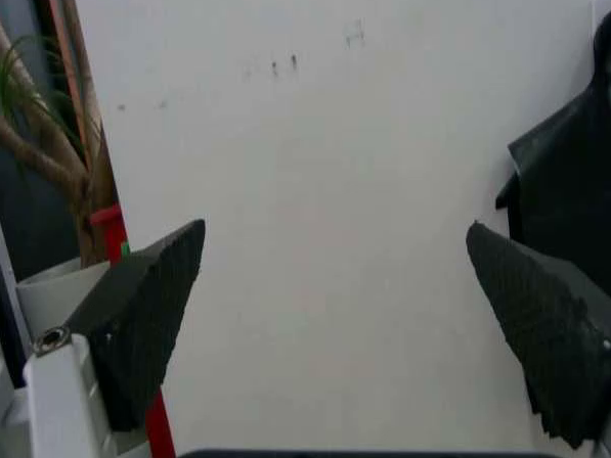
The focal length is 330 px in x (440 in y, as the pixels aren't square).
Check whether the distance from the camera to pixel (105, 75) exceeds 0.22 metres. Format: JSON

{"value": true}

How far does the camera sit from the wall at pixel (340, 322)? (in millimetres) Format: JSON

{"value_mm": 538}

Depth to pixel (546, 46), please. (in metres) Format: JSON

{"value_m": 0.453}

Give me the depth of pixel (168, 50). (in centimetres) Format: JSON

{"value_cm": 52.1}

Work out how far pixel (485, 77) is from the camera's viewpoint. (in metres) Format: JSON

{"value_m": 0.468}

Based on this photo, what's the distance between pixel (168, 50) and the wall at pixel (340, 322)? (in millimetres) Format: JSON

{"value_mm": 422}

